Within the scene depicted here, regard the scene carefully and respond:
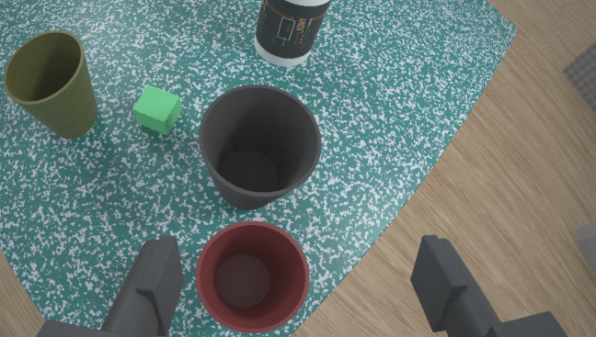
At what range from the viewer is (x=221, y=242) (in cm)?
24.7

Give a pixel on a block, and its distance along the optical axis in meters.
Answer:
(157, 109), 0.310 meters

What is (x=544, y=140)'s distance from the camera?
1.377 meters

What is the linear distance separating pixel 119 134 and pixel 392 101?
0.316m

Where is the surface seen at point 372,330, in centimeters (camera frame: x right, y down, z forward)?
(21.9, 45.8, 91.0)

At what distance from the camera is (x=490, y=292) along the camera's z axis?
1.038 metres

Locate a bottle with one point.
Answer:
(294, 1)

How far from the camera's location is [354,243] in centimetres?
34.0

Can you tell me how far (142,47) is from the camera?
1.189 ft

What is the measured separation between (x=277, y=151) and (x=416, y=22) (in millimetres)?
331

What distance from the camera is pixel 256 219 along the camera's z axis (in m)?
0.326

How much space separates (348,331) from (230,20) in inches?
32.88

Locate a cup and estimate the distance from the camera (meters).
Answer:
(258, 144), 0.335 meters

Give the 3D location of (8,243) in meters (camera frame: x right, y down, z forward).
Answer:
(-0.280, 0.077, 0.253)

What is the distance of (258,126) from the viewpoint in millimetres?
310

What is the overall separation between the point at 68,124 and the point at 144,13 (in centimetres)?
19.0

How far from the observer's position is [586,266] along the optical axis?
119.9cm
